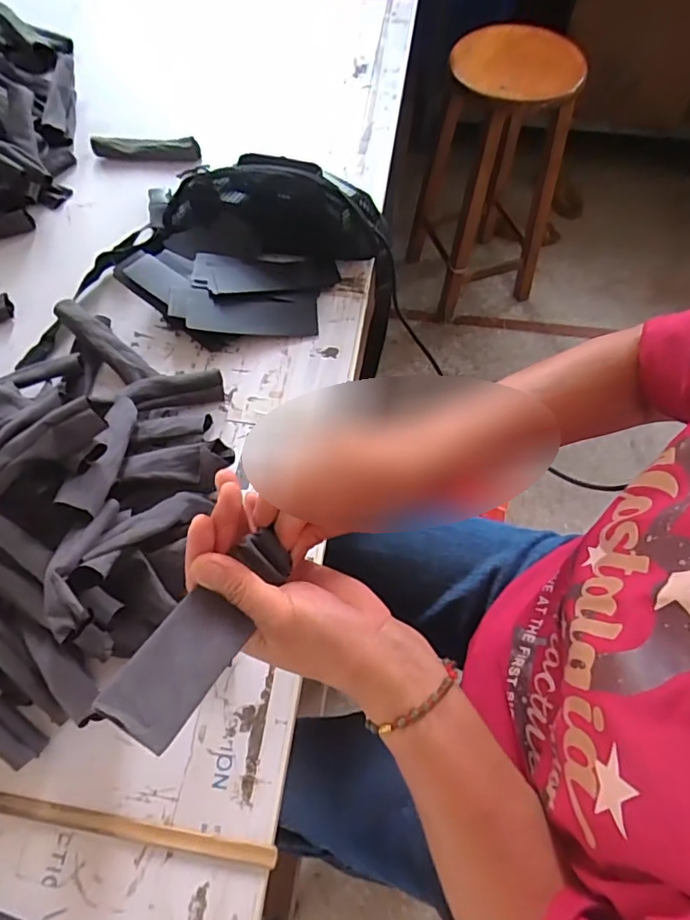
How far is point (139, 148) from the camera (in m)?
0.756
